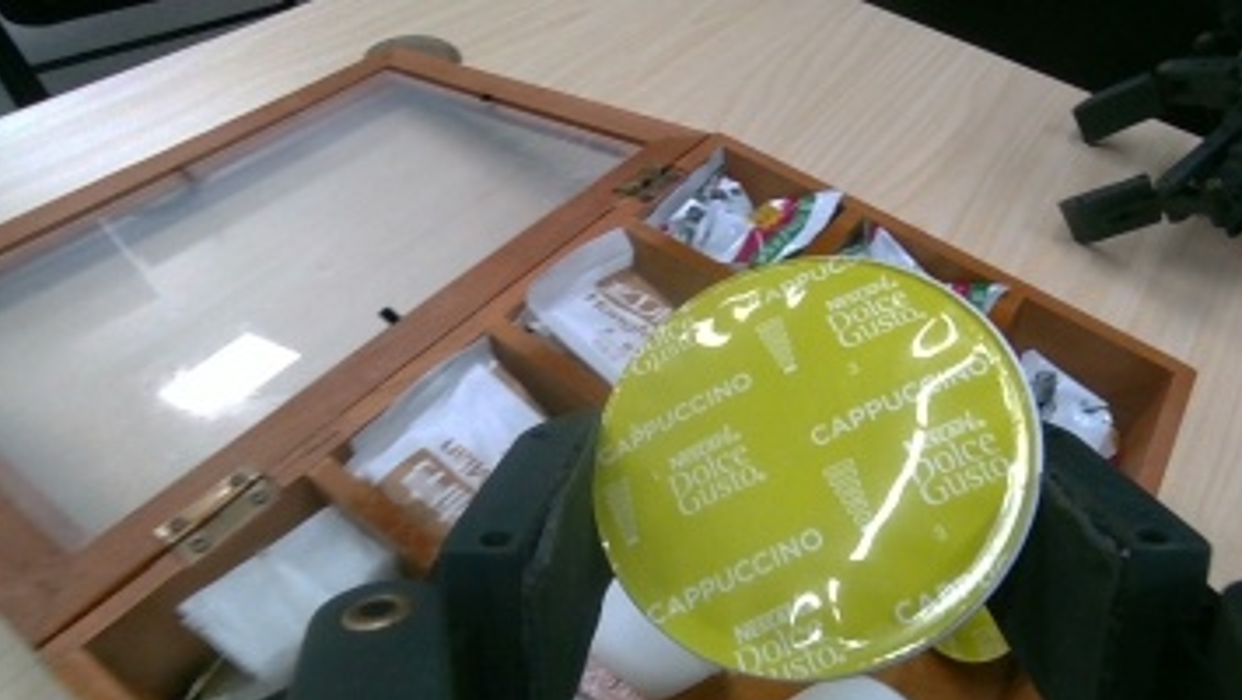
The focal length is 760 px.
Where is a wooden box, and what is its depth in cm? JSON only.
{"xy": [379, 264], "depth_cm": 30.5}
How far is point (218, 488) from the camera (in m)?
0.189
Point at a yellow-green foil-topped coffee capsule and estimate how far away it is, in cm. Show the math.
Location: (816, 474)
Opposite edges: (596, 469), (1037, 469)
Size in pixels = 1037 - 596 = 441 px
True size ~ 5.1 cm
Depth = focal length * true size / size in pixels = 760 * 5.1 / 441 = 8.8 cm
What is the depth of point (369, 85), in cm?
36.3
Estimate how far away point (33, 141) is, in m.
0.330
